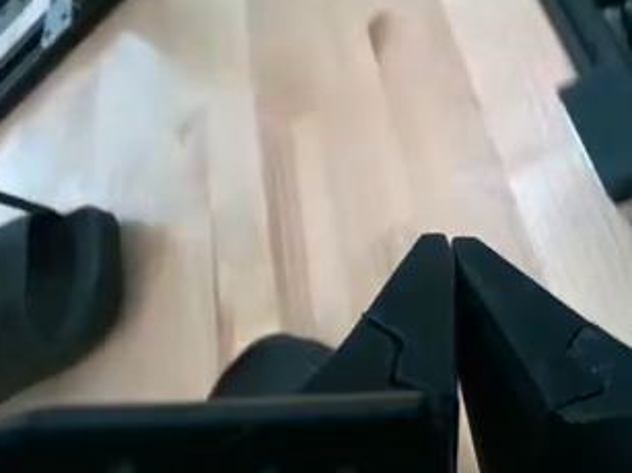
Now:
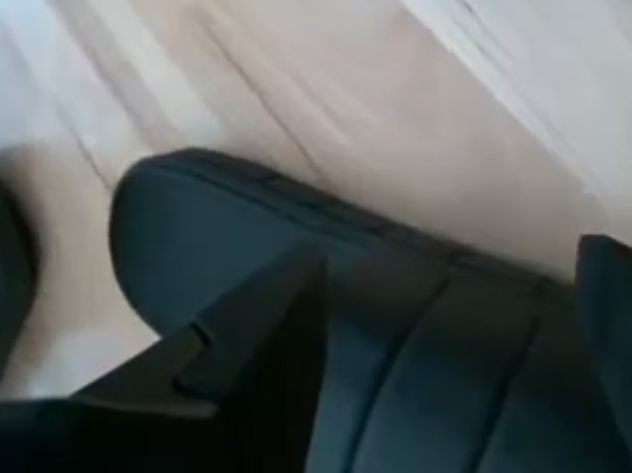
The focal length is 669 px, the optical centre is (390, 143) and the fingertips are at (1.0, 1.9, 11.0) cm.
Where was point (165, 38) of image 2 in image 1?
[349, 252]
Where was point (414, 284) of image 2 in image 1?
out of view
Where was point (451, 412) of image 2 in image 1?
out of view
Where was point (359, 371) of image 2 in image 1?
out of view
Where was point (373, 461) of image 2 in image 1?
out of view
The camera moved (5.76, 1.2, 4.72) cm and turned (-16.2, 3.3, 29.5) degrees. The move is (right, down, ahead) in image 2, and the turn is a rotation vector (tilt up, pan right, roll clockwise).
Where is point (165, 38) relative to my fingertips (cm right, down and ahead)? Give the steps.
Same point in image 1: (349, 252)
Lens distortion: small
Corrected for the turn = (349, 252) rotated by (16.2, -3.3, -29.5) degrees = (323, 86)
Shift in x = 323 - 165 = 158 px
Pixels from centre = 323 - 390 = -67 px
Depth = (focal length * move right - pixels from centre * move ahead) / shift = (669 * 5.76 - (-67) * 4.72) / 158 = (3853.44 - (-316.24)) / 158 = 4169.68 / 158 = 26.4 cm
Right of the camera = (x - centre x) * depth / focal length = (165 - 390) * 26.4 / 669 = -8.9 cm
Down from the camera = (y - centre y) * depth / focal length = (38 - 143) * 26.4 / 669 = -4.1 cm
Offset = (right, down, depth) - fingertips = (-8.9, -4.1, 26.4) - (1.0, 1.9, 11.0) = (-9.9, -6.0, 15.4) cm
Between the fingers? no
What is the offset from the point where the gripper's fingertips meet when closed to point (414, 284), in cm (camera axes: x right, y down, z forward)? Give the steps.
Same point in image 1: out of view, so can't triangulate
Depth by eye ~ 16.8 cm
Right of the camera = (x - centre x) * depth / focal length = (414 - 390) * 16.8 / 669 = 0.6 cm
Down from the camera = (y - centre y) * depth / focal length = (284 - 143) * 16.8 / 669 = 3.5 cm
Offset = (right, down, depth) - fingertips = (0.6, 3.5, 16.8) - (1.0, 1.9, 11.0) = (-0.4, 1.6, 5.8) cm
Between the fingers? no
